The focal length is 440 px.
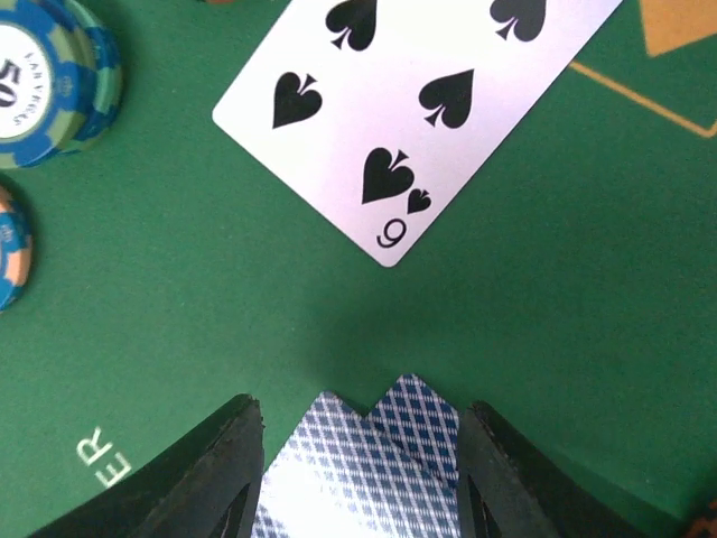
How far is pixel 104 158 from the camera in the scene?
0.119m

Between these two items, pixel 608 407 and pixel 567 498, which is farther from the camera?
pixel 608 407

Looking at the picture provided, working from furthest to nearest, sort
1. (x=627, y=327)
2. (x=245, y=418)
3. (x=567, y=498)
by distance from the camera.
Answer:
(x=627, y=327)
(x=245, y=418)
(x=567, y=498)

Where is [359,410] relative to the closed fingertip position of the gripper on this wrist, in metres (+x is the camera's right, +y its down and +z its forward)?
(-0.001, 0.004, 0.021)

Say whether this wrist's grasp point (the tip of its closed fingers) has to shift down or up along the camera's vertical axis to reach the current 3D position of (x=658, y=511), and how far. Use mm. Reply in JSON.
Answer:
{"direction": "down", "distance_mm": 27}

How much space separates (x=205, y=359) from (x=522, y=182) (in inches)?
3.73

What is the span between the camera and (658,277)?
0.340 ft

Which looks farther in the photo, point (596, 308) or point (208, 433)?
point (596, 308)

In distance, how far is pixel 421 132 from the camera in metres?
0.107

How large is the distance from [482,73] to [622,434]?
95 millimetres

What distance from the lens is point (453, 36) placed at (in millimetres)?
104

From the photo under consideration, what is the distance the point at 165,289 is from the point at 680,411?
13.5cm

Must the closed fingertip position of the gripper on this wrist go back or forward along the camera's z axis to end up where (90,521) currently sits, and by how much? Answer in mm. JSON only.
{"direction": "back", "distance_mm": 46}

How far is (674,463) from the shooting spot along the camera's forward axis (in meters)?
0.107

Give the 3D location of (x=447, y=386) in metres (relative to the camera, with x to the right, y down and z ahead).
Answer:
(0.023, 0.030, 0.112)

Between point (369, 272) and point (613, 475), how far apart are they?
0.261 feet

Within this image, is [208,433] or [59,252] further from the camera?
[59,252]

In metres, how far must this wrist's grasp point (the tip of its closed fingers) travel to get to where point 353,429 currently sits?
0.022

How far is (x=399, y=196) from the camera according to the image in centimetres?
11.0

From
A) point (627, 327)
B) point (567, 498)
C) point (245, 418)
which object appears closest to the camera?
point (567, 498)

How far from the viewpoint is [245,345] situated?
11.8 centimetres

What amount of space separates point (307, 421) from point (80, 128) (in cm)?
9.4

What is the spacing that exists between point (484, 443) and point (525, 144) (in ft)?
0.227

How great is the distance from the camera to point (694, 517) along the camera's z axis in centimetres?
10.7

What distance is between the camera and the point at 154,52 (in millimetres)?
115

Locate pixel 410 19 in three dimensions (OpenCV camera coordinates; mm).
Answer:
(12, -60, 105)

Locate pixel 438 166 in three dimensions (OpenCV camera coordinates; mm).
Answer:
(19, -25, 108)
